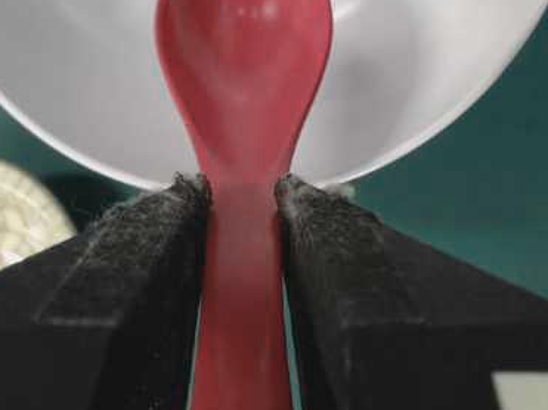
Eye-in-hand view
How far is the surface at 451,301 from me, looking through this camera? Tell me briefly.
I'd say 9.0 cm.
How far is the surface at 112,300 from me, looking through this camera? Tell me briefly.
I'd say 9.3 cm.
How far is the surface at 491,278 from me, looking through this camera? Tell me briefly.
I'd say 9.8 cm.
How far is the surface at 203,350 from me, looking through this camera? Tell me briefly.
I'd say 12.4 cm.
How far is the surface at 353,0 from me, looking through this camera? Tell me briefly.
I'd say 25.9 cm.
